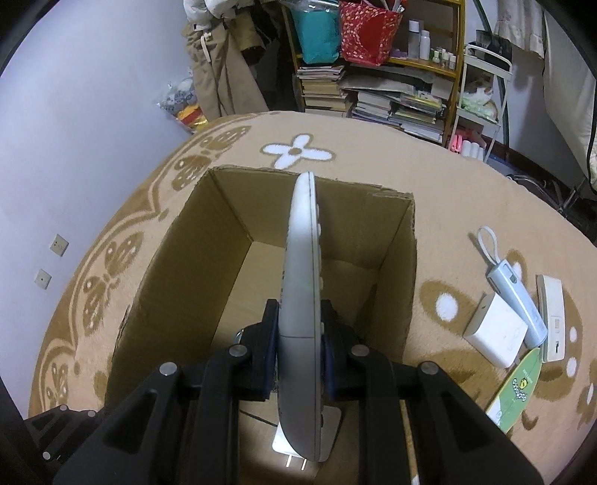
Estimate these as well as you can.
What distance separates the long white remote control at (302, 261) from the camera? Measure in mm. roughly 101mm
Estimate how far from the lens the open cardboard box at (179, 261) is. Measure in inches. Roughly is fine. roughly 6in
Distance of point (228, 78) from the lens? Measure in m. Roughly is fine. roughly 0.80m
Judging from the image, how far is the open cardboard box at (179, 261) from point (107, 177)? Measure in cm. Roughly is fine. roughly 111cm
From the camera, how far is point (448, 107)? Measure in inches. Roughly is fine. roughly 26in
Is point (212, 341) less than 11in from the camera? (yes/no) yes
